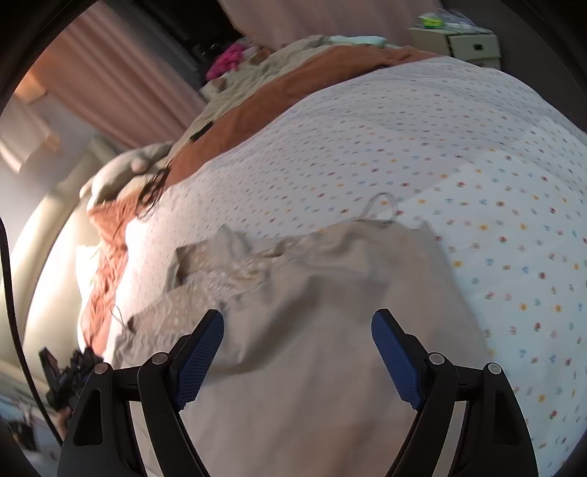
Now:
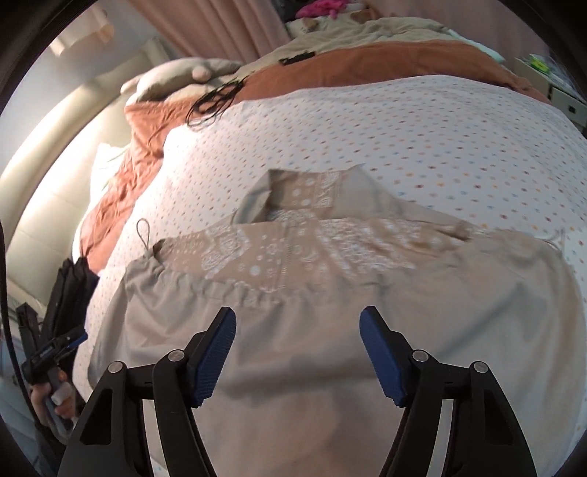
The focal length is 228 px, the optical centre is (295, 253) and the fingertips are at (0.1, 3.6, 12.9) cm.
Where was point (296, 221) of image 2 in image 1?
[193, 281]
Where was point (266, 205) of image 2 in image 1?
[178, 275]
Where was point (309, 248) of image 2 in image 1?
[198, 297]
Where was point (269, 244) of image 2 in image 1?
[181, 301]
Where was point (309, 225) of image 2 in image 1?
[198, 281]
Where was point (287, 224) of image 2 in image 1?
[188, 285]
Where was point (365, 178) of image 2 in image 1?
[226, 234]
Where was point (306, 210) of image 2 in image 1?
[201, 271]
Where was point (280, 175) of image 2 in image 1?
[185, 250]
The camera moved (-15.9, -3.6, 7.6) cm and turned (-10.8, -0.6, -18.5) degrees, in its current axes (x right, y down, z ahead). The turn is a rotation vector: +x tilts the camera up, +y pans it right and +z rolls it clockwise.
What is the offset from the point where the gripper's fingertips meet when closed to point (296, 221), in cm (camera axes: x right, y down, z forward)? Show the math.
In image 1: (193, 281)
Lens distortion: too large to triangulate
Estimated depth ≈ 26.8 cm
Right of the camera = (x - centre x) * depth / focal length = (296 - 295) * 26.8 / 228 = 0.1 cm
Down from the camera = (y - centre y) * depth / focal length = (221 - 253) * 26.8 / 228 = -3.8 cm
Offset = (right, down, depth) - fingertips = (0.1, -3.8, 26.8) - (0.1, 3.6, 12.9) = (0.0, -7.4, 13.9) cm
Between the fingers? no
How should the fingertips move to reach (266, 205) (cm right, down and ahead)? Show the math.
In image 1: (178, 275)
Lens distortion: too large to triangulate
Estimated depth ≈ 29.3 cm
Right of the camera ≈ -3.8 cm
Down from the camera ≈ -6.3 cm
Offset = (right, down, depth) - fingertips = (-3.8, -6.3, 29.3) - (0.1, 3.6, 12.9) = (-3.9, -9.9, 16.4) cm
Between the fingers? no
